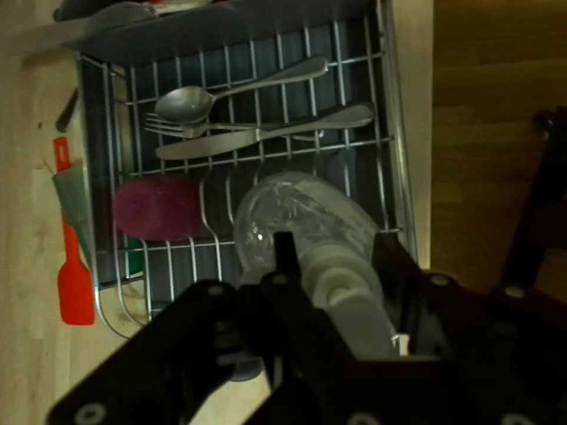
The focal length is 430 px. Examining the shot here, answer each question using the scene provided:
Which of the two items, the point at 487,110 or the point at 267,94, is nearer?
the point at 267,94

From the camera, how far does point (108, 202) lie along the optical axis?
464mm

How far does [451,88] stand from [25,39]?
1.17 m

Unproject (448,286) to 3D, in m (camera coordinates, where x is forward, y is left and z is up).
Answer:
(0.127, -0.047, -0.021)

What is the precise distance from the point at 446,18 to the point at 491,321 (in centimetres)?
140.2

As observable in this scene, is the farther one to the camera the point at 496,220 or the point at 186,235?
the point at 496,220

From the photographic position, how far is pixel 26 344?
60.0cm

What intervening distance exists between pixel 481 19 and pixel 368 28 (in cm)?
103.7

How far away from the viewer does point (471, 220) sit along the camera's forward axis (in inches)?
50.34

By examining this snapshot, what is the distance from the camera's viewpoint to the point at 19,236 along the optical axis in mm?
603

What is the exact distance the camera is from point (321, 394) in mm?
75

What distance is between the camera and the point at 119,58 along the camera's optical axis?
46.7 cm

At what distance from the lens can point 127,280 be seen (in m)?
0.49

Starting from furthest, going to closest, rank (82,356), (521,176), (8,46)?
(521,176)
(82,356)
(8,46)

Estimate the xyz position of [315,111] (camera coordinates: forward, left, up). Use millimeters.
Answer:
(452, -32, 105)

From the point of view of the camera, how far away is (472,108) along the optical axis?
128.5cm

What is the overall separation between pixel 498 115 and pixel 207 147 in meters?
1.07
